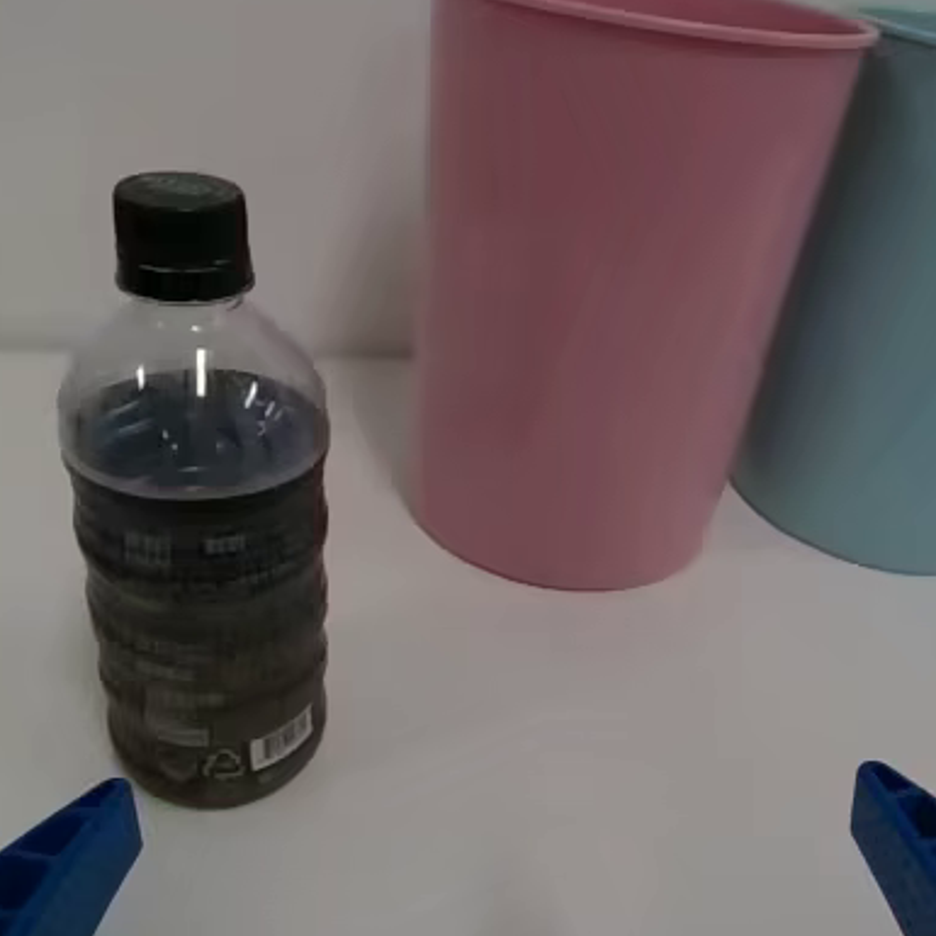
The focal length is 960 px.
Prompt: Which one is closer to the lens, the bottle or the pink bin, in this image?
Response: The bottle.

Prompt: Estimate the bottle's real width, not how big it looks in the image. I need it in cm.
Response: 6.3 cm.

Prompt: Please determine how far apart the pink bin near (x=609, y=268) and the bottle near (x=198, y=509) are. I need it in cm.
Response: 17.6 cm.

